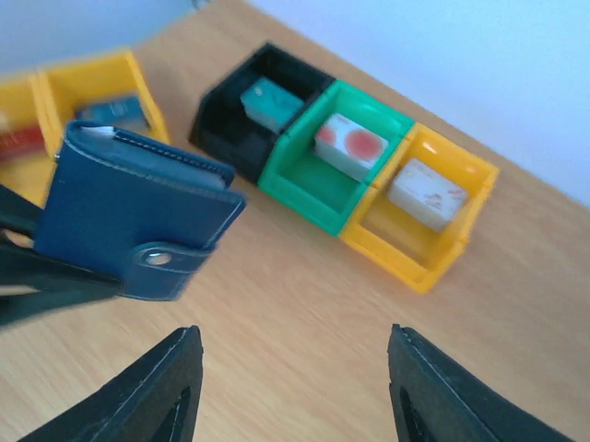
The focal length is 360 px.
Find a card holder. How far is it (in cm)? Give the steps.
Pixel: (134, 212)
Edges: (51, 187), (217, 244)
Apparent size = sqrt((217 - 51)^2 + (244 - 187)^2) = 176 px
Physical size: about 7.6 cm
Depth = focal length * physical size / apparent size = 360 * 7.6 / 176 = 15.5 cm
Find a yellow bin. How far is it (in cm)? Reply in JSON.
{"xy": [415, 250], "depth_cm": 46.8}
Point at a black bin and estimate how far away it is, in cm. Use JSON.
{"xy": [231, 129], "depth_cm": 53.8}
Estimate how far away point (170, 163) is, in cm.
15.6
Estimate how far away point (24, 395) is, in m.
0.363
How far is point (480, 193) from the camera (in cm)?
42.6
